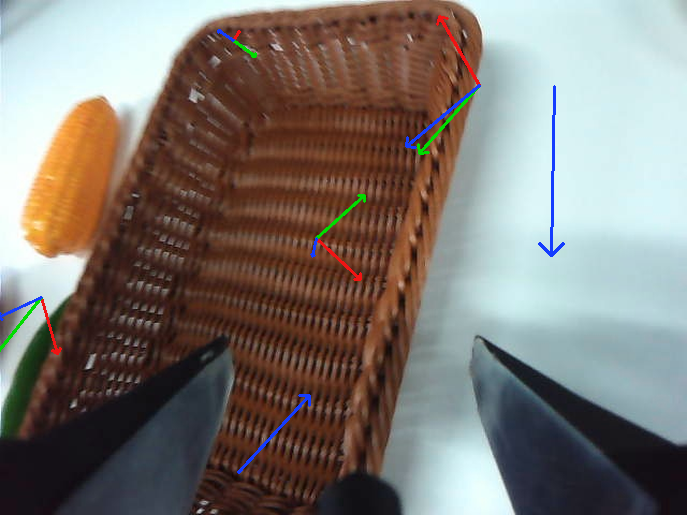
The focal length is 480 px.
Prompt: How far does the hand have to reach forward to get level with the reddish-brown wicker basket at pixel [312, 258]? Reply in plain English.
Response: 0.159 meters ahead.

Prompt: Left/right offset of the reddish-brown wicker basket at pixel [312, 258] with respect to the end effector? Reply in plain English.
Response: Best guess: 0.024 meters to the left.

